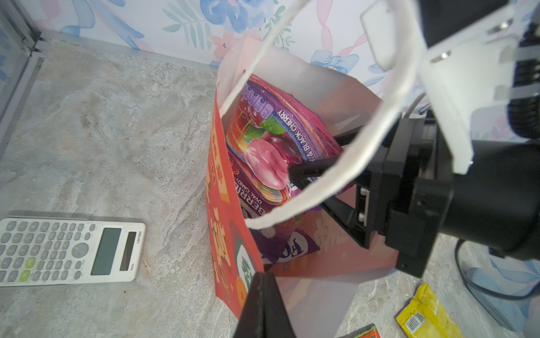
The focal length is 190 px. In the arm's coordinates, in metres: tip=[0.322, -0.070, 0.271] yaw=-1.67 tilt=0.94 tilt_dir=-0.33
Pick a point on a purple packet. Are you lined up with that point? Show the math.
Purple packet: pixel (271, 140)
Where the gripper would land if lowered straight down: (245, 279)
Gap right in the picture ~ 0.017 m
Gap up in the picture ~ 0.103 m
Picture right, in the arm's axes = (cos(yaw), sin(yaw)) = (cos(-1.67), sin(-1.67)) = (-0.099, -0.995)
Picture up, in the arm's axes = (-sin(yaw), cos(yaw)) = (0.995, -0.099)
Move = gap right * picture right + gap up * picture up = 0.017 * (-0.099, -0.995) + 0.103 * (0.995, -0.099) = (0.101, -0.027) m
Goal = tip + move = (0.322, -0.070) + (0.101, -0.027) = (0.423, -0.097) m
Length of the move = sqrt(0.101**2 + (-0.027)**2) = 0.105 m
Lined up (within 0.02 m)? 0.105 >= 0.02, so no
